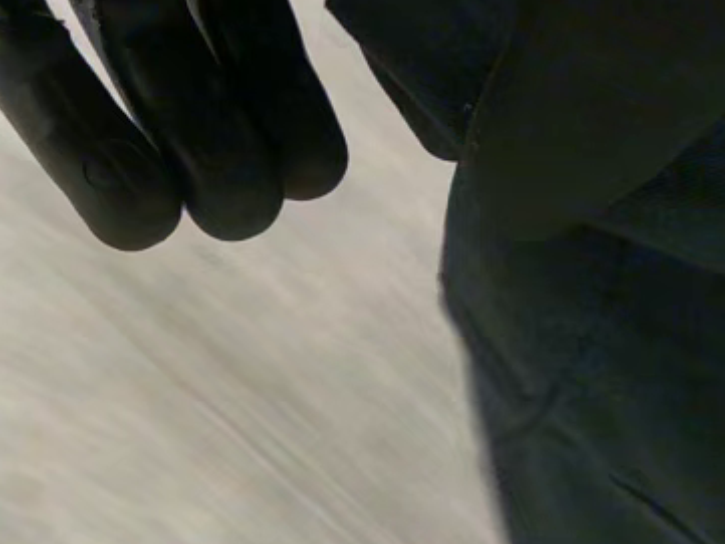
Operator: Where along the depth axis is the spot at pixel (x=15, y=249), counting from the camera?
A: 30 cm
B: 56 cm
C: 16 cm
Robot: B: 56 cm
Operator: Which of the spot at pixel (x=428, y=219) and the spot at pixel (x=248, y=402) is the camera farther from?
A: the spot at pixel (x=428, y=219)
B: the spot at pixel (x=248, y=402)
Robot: A: the spot at pixel (x=428, y=219)
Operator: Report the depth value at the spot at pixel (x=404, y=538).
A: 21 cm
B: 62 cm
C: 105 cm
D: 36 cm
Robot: B: 62 cm
